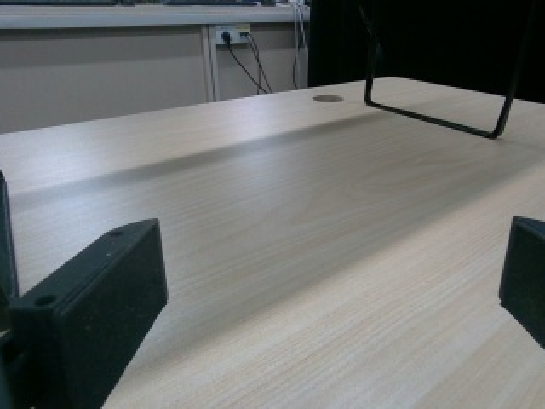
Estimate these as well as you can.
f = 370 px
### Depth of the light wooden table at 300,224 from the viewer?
approximately 9.9 in

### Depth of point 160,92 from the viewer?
approximately 63.7 in

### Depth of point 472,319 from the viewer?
approximately 6.7 in

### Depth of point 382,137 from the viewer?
approximately 16.3 in

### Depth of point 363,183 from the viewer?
approximately 12.0 in

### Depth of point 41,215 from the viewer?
approximately 10.7 in

